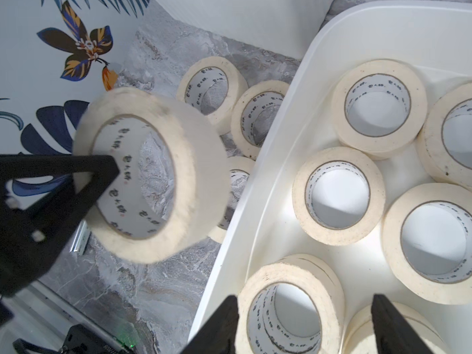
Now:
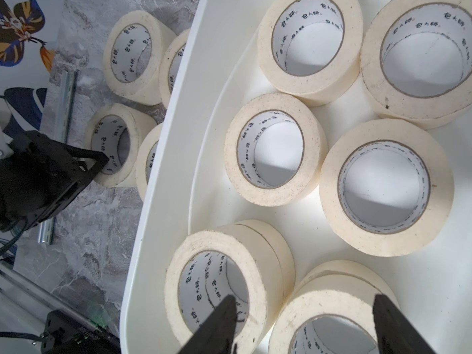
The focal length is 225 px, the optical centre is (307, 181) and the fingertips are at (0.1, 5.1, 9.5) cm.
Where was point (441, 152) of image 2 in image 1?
out of view
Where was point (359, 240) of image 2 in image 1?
[420, 287]
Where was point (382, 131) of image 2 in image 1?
[442, 193]
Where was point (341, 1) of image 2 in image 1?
[408, 83]
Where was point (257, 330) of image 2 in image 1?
out of view
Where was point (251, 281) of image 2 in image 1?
[325, 316]
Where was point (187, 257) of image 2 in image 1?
[260, 286]
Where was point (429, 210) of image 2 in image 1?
out of view
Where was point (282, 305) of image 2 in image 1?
[346, 341]
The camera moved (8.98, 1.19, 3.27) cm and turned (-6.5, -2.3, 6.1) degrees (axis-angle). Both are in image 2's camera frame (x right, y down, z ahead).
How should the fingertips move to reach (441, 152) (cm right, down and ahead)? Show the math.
Match in image 1: out of view, so can't triangulate
Estimated depth ~ 19.6 cm
Right of the camera = (x - centre x) * depth / focal length = (441 - 307) * 19.6 / 225 = 11.7 cm
Down from the camera = (y - centre y) * depth / focal length = (152 - 181) * 19.6 / 225 = -2.5 cm
From the fingertips = (right, down, depth) - fingertips = (11.7, -2.5, 19.6) - (0.1, 5.1, 9.5) = (11.6, -7.6, 10.1) cm
Between the fingers? no
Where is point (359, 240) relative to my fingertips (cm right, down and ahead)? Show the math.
Match in image 1: (420, 287)
Lens distortion: small
With the camera's turn undone = (420, 287) rotated by (6.5, 2.3, -6.1) degrees = (436, 247)
Disparity in x = 436 - 359 = 77 px
Pixels from centre = 436 - 307 = 129 px
Depth = (focal length * move right - pixels from centre * move ahead) / disparity = (225 * 8.98 - 129 * 3.27) / 77 = (2020.5 - 421.83) / 77 = 1598.67 / 77 = 20.8 cm
Right of the camera ~ 4.8 cm
Down from the camera ~ 5.1 cm
From the fingertips = (right, down, depth) - fingertips = (4.8, 5.1, 20.8) - (0.1, 5.1, 9.5) = (4.7, 0.0, 11.3) cm
Between the fingers? no
